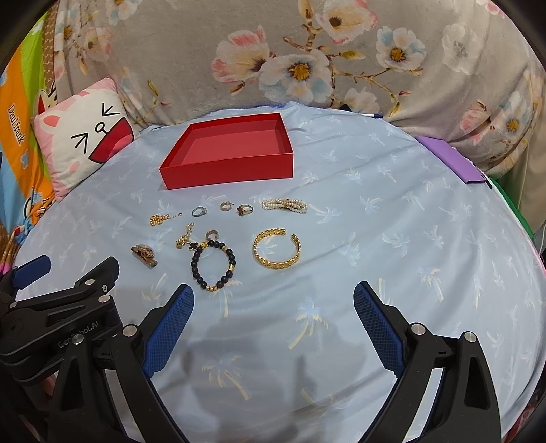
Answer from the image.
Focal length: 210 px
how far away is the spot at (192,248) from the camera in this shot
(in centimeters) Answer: 26.2 centimeters
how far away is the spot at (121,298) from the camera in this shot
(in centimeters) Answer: 20.9 centimeters
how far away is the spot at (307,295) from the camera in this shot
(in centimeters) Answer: 21.6 centimeters
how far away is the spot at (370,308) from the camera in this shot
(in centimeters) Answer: 8.8 centimeters
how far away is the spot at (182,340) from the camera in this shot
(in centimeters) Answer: 18.0 centimeters
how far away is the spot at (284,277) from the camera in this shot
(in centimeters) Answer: 23.3 centimeters
